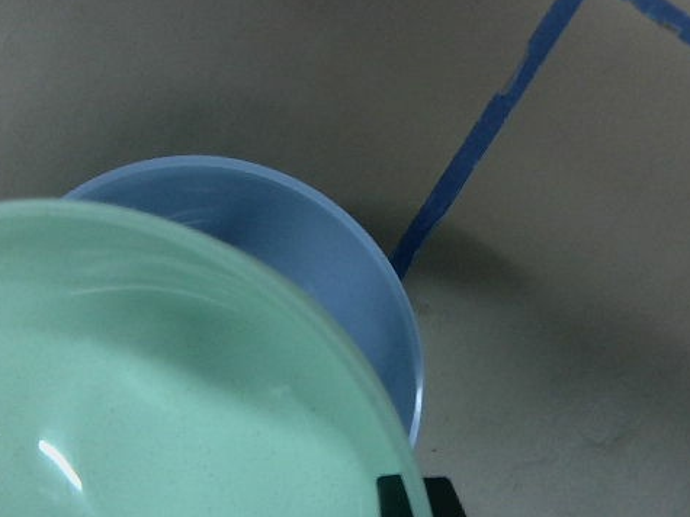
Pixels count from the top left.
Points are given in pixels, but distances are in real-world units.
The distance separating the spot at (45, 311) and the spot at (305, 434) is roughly 72 mm.
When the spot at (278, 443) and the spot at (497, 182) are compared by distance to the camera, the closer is the spot at (278, 443).
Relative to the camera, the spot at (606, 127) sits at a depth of 282 mm.
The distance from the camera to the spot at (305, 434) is 176 mm.
